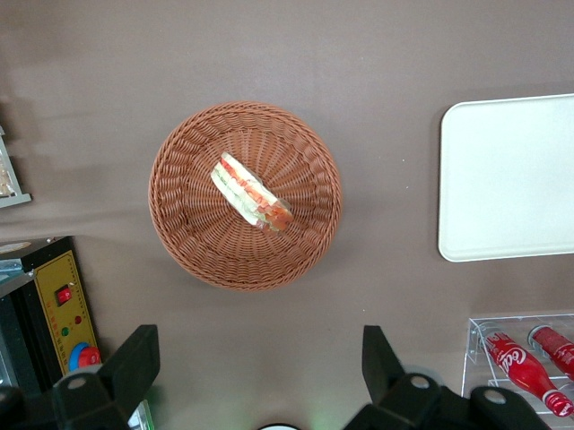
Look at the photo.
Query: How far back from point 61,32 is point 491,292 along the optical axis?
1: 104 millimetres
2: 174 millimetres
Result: 1
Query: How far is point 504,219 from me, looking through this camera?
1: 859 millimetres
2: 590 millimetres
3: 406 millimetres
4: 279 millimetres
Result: 2
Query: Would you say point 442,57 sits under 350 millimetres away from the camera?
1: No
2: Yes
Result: 1
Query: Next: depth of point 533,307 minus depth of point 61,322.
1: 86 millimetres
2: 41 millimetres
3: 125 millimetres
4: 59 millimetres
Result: 1
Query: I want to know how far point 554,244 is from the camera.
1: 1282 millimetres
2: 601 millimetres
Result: 2
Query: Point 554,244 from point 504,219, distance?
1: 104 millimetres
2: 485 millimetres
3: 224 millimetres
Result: 1
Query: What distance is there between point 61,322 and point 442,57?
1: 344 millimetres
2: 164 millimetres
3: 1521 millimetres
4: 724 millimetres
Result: 4
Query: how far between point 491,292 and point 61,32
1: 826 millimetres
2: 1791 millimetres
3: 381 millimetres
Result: 1
